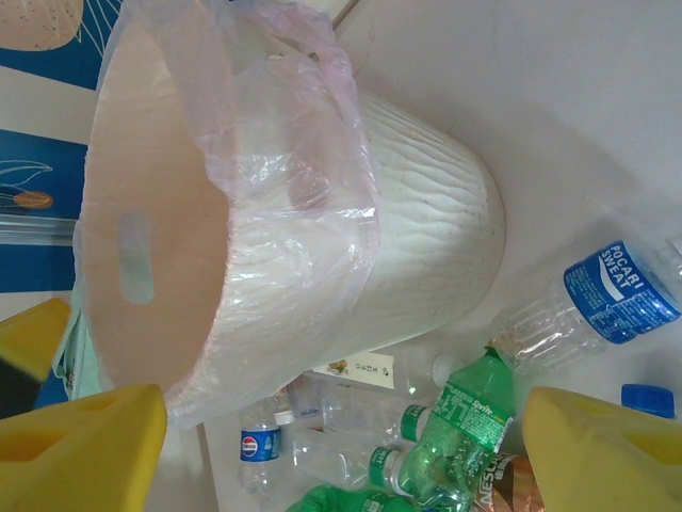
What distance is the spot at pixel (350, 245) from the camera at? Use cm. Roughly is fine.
Estimated at 20 centimeters.
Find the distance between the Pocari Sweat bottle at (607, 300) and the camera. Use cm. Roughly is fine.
I'd estimate 28 centimeters.
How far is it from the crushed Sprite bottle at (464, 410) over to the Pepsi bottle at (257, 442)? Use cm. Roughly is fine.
approx 37 centimeters
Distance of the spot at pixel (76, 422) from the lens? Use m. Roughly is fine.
About 0.07 meters.
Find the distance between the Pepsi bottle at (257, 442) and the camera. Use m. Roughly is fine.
Somewhere near 0.60 meters.
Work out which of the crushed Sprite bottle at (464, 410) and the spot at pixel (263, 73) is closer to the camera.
That's the spot at pixel (263, 73).
